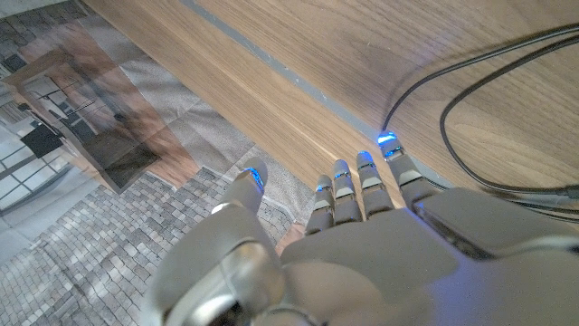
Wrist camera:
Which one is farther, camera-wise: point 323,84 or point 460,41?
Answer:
Point 323,84 is farther.
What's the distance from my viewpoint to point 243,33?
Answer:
I'd say 0.322 metres.
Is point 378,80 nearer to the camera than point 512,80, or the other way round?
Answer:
Point 512,80 is closer to the camera.
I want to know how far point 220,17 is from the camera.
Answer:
About 0.330 metres.
